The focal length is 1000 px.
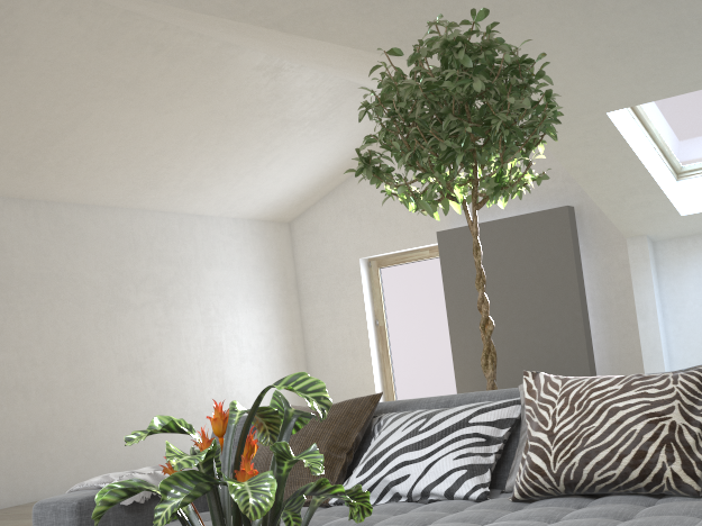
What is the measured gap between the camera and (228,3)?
679cm

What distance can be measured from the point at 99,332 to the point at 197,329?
137 centimetres

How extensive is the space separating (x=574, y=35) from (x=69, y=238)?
548 cm

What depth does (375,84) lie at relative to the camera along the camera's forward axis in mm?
9977

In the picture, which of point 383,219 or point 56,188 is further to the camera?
point 383,219

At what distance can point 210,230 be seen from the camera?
1161 cm

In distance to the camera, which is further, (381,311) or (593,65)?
(381,311)

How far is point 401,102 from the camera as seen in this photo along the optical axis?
350 centimetres

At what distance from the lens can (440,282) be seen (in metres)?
11.8

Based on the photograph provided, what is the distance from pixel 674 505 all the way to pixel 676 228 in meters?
7.32

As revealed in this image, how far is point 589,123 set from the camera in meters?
7.61

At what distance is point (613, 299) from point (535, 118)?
24.2 ft

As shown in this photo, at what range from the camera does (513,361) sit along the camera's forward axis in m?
10.7

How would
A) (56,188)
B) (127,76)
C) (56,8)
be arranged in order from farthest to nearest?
(56,188) → (127,76) → (56,8)

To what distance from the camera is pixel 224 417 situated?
1521 mm

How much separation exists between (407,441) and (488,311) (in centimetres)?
85

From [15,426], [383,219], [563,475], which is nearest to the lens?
[563,475]

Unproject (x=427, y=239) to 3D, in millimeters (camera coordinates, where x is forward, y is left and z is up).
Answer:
(11728, -903, 268)

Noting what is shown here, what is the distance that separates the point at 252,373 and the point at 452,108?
8538 mm

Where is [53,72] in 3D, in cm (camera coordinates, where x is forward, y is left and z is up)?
(804, 230, 147)

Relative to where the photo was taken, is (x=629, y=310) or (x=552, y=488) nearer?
(x=552, y=488)

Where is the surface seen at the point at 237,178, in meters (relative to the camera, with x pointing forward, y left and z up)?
(11.07, 1.22, 0.92)

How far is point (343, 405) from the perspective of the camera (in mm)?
3194
